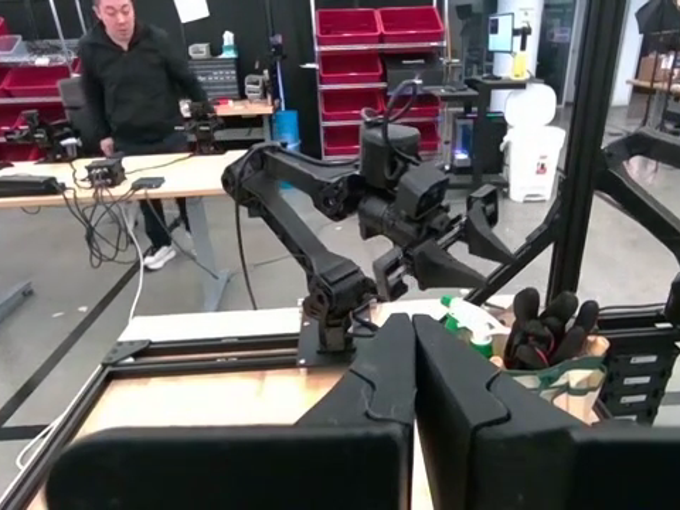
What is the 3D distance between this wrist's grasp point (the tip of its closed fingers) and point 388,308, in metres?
0.795

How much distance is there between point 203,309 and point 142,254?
0.739 metres

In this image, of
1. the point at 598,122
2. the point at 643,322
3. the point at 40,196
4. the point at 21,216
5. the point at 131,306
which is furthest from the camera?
the point at 21,216

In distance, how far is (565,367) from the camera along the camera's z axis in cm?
50.4

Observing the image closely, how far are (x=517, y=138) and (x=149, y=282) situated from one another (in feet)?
9.495

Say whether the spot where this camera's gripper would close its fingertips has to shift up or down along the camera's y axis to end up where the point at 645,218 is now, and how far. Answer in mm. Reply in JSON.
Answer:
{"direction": "up", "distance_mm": 79}

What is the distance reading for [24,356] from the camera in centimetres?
229.7

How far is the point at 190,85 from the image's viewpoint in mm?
2399

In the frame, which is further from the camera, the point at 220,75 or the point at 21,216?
the point at 220,75

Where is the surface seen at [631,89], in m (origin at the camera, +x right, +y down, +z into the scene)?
(3.311, -1.878, 4.977)

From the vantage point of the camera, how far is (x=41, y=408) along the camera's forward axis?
6.397 ft

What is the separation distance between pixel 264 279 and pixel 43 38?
3309mm

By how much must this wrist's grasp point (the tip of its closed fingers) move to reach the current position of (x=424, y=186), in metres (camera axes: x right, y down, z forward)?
(0.074, -0.094, 0.384)

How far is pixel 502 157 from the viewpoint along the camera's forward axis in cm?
393.0

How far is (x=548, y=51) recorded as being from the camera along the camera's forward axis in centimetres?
441.3

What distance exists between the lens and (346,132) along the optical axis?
14.644 ft

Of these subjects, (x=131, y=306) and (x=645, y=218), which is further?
(x=131, y=306)

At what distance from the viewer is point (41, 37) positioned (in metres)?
4.213

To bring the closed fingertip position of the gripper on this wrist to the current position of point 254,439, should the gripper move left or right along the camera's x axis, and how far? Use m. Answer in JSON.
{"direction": "left", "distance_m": 0.024}

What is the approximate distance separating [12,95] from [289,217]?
462.2 centimetres

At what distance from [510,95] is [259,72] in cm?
230.3

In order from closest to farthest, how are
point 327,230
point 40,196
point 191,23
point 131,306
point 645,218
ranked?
point 645,218 → point 40,196 → point 131,306 → point 327,230 → point 191,23

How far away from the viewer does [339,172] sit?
2.077ft

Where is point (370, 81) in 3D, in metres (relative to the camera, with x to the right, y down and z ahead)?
(0.288, -1.608, 4.250)

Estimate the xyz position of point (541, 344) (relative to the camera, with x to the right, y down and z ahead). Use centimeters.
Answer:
(22.8, 10.2, 50.2)

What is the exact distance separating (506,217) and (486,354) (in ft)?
10.487

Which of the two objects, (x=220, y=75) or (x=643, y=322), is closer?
(x=643, y=322)
